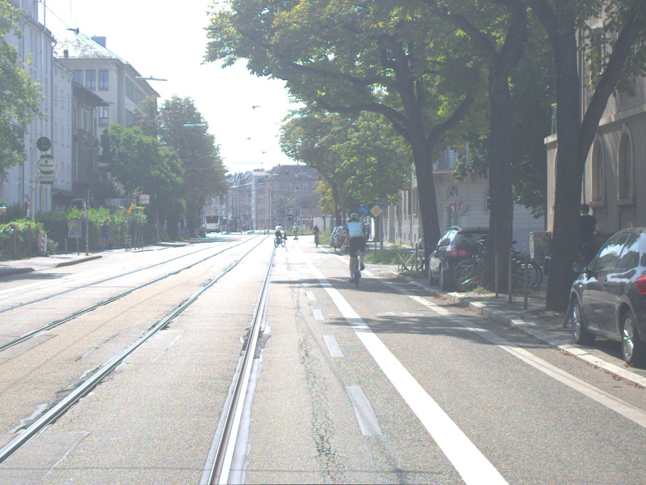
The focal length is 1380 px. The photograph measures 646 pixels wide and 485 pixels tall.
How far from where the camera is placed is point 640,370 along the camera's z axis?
1497cm

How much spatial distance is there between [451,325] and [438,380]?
777 centimetres

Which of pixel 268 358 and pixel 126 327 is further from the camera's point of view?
pixel 126 327

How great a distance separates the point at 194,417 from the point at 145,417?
39 centimetres

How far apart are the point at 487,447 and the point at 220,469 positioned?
2.03 m

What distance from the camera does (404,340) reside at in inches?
732

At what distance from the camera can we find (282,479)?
8.36 metres

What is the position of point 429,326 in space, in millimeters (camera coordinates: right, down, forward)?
(1632, 1279, 21222)

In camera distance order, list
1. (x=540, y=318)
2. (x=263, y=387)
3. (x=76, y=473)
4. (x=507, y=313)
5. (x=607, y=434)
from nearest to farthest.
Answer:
(x=76, y=473)
(x=607, y=434)
(x=263, y=387)
(x=540, y=318)
(x=507, y=313)

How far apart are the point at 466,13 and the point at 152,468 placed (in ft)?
63.6

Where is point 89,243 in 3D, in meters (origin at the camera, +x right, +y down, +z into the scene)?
(-12.09, 0.07, 71.51)

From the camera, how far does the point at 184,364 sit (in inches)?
593

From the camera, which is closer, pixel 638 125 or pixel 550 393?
pixel 550 393

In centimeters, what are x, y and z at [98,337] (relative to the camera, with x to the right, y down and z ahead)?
(-300, 126, 1845)

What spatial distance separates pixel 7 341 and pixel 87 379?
182 inches

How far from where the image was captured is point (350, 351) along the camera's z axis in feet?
54.8

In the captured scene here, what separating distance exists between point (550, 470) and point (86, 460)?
299 centimetres

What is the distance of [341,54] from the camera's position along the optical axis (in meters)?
46.5

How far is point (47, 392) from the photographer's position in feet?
40.8

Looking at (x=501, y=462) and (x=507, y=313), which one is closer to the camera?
(x=501, y=462)

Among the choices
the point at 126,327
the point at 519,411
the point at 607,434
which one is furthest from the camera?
the point at 126,327

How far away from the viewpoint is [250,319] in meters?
22.3

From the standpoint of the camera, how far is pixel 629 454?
31.6ft
